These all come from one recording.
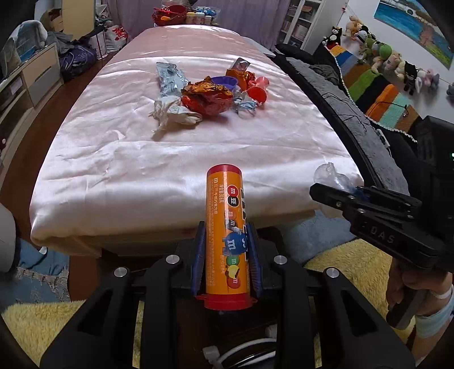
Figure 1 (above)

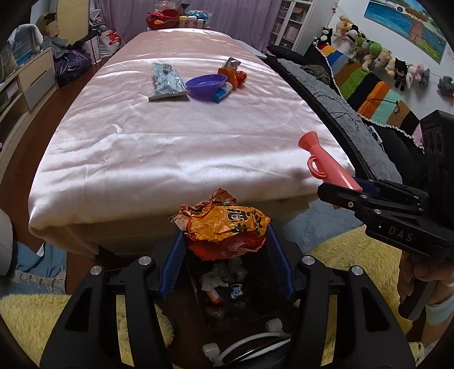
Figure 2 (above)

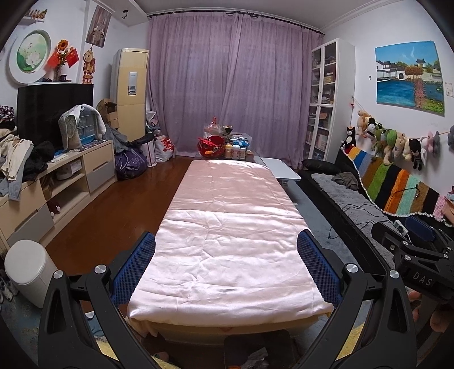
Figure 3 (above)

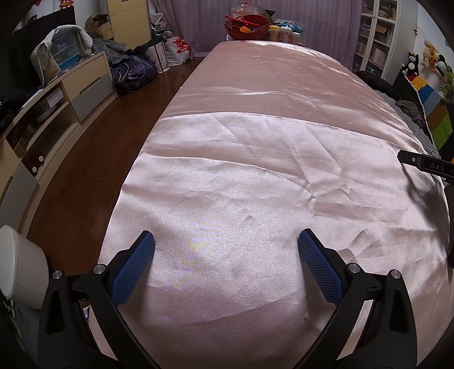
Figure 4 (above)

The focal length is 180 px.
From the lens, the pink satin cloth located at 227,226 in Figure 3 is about 0.581 m away.
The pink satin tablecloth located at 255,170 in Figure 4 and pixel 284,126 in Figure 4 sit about 0.076 m from each other.
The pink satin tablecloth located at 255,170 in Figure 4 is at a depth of 0.145 m.
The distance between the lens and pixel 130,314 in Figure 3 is 0.251 m.
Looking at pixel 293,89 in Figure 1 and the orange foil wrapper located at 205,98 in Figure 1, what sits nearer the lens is the orange foil wrapper located at 205,98 in Figure 1.
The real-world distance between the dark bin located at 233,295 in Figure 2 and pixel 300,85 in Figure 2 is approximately 1.352 m.
